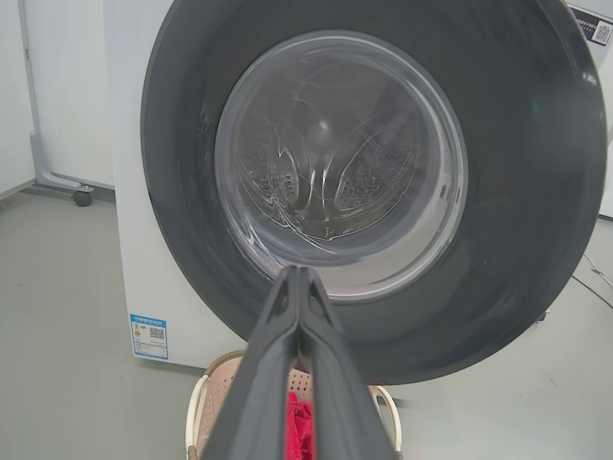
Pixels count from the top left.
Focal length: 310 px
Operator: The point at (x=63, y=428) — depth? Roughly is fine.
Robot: 42 cm
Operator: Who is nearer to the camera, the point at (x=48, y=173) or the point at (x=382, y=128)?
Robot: the point at (x=382, y=128)
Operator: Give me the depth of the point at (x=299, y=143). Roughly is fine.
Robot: 43 cm
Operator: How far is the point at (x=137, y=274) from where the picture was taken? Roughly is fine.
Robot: 49 cm
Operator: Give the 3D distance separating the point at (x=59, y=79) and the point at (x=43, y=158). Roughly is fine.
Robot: 26 cm
